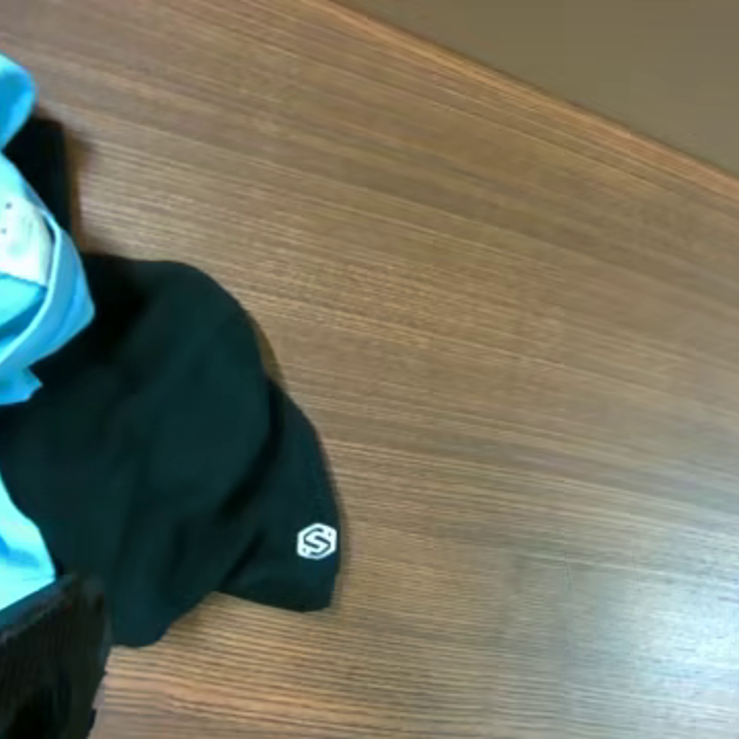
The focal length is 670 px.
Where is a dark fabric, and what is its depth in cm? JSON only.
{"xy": [157, 452], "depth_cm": 28.2}
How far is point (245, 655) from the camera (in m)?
0.314
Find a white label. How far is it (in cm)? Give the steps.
Location: (15, 253)
Endpoints: (12, 276), (34, 208)
Apparent span = √((34 - 12)² + (276 - 208)²) = 71 px
Physical span ≈ 2.6 cm
Depth = focal length × physical span / apparent span = 670 × 2.6 / 71 = 24.5 cm
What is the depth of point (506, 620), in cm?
35.8
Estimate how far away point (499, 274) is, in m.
0.392
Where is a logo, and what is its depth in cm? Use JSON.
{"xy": [317, 540], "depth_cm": 31.4}
